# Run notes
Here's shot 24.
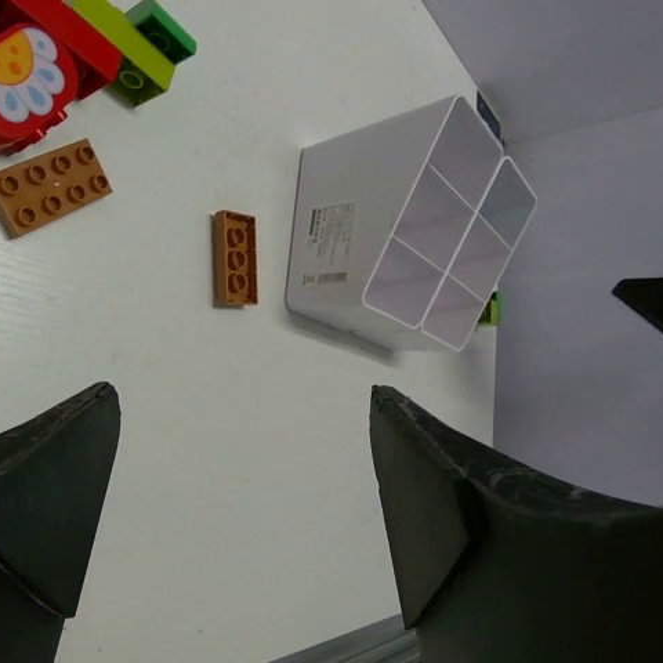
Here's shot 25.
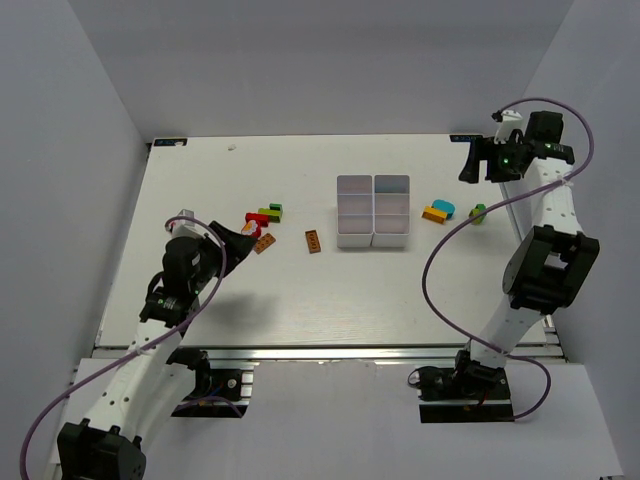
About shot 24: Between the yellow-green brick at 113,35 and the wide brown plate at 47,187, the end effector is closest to the wide brown plate.
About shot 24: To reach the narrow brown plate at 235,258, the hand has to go left.
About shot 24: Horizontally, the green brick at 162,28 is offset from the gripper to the left.
